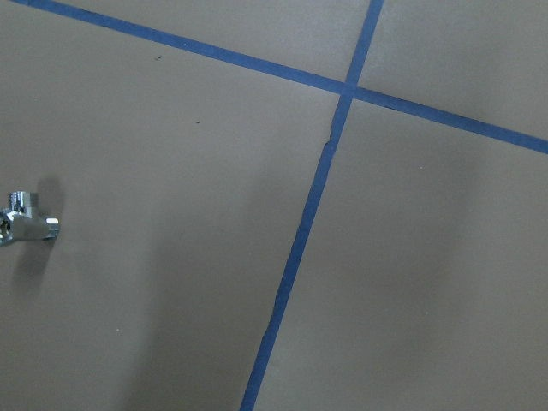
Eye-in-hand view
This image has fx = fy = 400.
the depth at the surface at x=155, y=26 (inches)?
The camera is 13.1 inches from the surface at x=155, y=26.
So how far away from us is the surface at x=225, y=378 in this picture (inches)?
Estimated at 12.2 inches.
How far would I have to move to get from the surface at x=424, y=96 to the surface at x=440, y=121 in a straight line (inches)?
0.9 inches
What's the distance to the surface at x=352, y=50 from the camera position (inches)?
About 12.6 inches from the camera.
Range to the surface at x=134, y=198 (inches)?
Its depth is about 12.8 inches.
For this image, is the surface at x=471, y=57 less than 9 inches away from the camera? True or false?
false
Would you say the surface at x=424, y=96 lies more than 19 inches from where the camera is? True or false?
false
